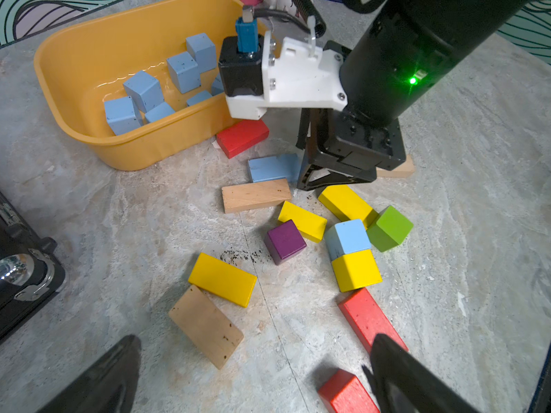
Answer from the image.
> Tell me whether the red brick seen at 366,317 is left or right of the end effector. Tell me briefly.
right
> Is the gap between the fingertips and the purple cube seen at 285,243 smaller than 5.9 centimetres? Reply YES or NO.
NO
> how far r the fingers from the green cube seen at 388,231
In cm, please. Tell me briefly.
It measures 19.6 centimetres.
